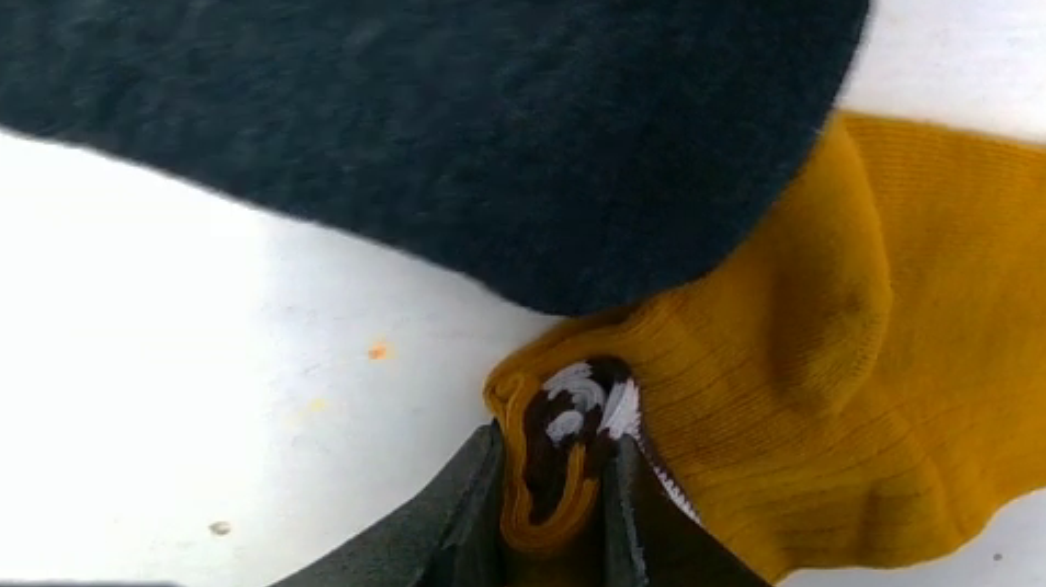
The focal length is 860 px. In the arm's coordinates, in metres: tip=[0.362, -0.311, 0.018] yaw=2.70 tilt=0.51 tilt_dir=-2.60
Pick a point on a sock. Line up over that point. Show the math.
Sock: pixel (963, 320)
Spot straight below the gripper: (559, 449)
Gap right in the picture ≈ 0.080 m
Gap up in the picture ≈ 0.015 m
Picture right, in the arm's axes = (cos(yaw), sin(yaw)) = (cos(2.70), sin(2.70)) = (-0.904, 0.427)
Picture up, in the arm's axes = (-sin(yaw), cos(yaw)) = (-0.427, -0.904)
Move = gap right * picture right + gap up * picture up = 0.080 * (-0.904, 0.427) + 0.015 * (-0.427, -0.904) = (-0.079, 0.021) m
Target = tip + move = (0.362, -0.311) + (-0.079, 0.021) = (0.283, -0.290) m
Distance to move = sqrt((-0.079)^2 + 0.021^2) = 0.082 m
Already lined up (within 0.02 m)? 0.082 >= 0.02, so no
